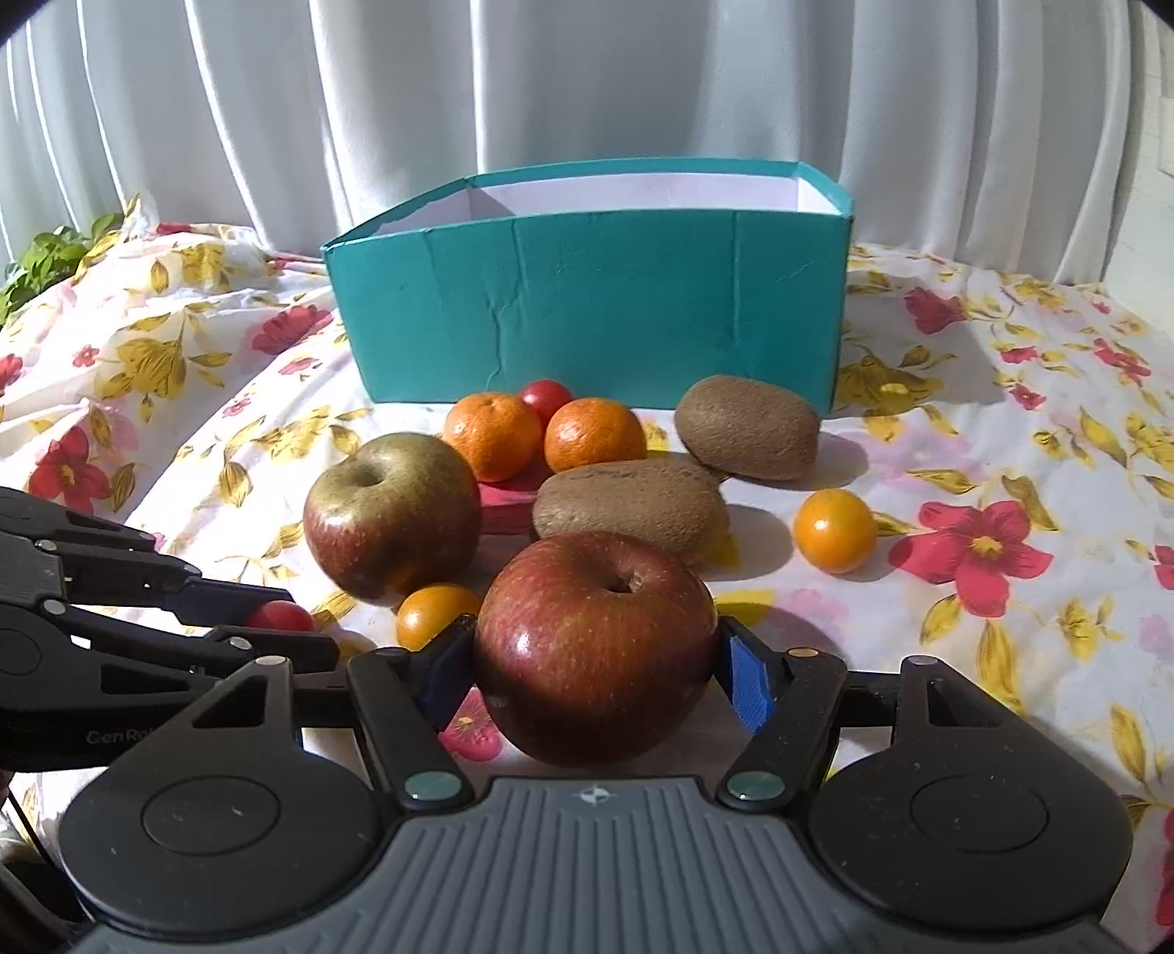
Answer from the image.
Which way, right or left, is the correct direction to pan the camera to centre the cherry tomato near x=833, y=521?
right
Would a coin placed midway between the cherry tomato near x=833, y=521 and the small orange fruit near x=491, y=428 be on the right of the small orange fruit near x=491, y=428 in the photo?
yes
